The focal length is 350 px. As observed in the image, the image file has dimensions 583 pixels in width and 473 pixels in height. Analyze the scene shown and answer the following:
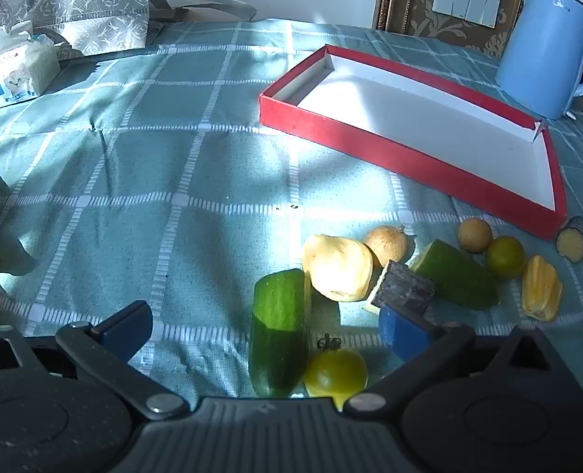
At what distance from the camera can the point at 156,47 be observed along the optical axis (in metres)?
0.44

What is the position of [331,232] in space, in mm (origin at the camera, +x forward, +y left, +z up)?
(254, -30, 3)

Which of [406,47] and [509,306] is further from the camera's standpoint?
[406,47]

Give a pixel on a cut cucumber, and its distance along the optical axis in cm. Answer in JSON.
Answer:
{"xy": [280, 329], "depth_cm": 17.0}

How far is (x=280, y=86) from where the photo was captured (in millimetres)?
335

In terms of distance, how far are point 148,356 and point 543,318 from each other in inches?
11.02

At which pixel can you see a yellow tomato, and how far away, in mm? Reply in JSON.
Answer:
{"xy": [336, 373], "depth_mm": 161}

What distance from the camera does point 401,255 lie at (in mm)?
227

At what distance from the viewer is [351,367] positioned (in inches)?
6.44

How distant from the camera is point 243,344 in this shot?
192mm

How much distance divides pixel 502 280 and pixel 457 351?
19.1 cm

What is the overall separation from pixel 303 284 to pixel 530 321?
0.19m

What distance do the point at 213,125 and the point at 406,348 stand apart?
285mm

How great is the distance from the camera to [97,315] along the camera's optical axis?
0.633 ft

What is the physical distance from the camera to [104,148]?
0.960 ft

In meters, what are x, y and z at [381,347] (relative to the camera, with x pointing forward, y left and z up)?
(0.199, -0.055, -0.068)

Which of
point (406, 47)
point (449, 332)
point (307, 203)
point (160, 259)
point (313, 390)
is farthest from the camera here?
point (406, 47)

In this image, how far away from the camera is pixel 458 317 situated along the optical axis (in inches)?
8.53

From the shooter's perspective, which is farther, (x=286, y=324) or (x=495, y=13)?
(x=495, y=13)
